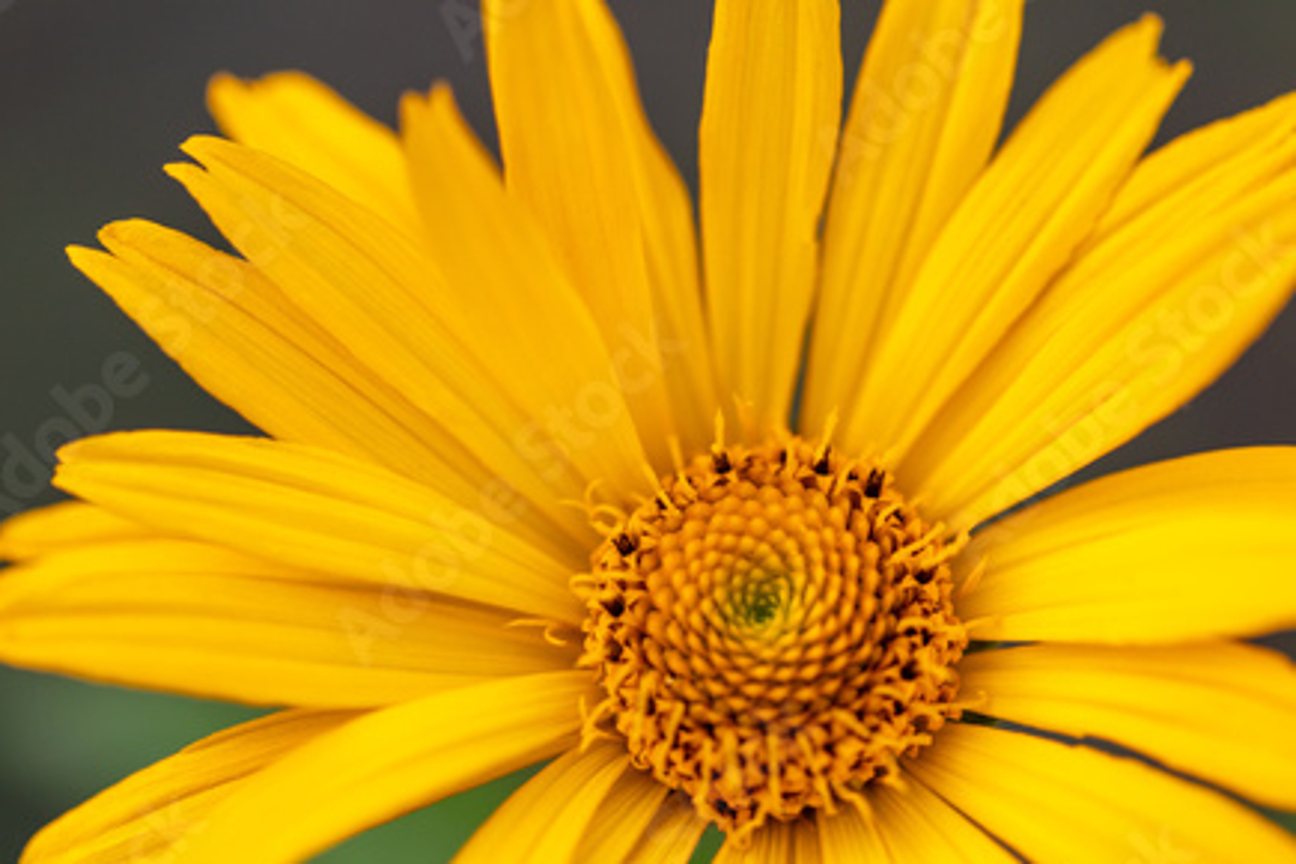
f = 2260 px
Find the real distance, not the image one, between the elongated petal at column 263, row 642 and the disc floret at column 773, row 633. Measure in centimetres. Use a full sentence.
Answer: In the real scene, the elongated petal at column 263, row 642 and the disc floret at column 773, row 633 are separated by 2.1 cm, point to point.
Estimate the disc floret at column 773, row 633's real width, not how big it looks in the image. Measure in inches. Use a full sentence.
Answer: The disc floret at column 773, row 633 is roughly 0.6 in across.
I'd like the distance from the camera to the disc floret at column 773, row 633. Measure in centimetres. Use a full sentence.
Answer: The disc floret at column 773, row 633 is at a depth of 9.4 cm.
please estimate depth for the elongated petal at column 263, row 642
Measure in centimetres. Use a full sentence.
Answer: The elongated petal at column 263, row 642 appears at a camera distance of 8.9 cm.
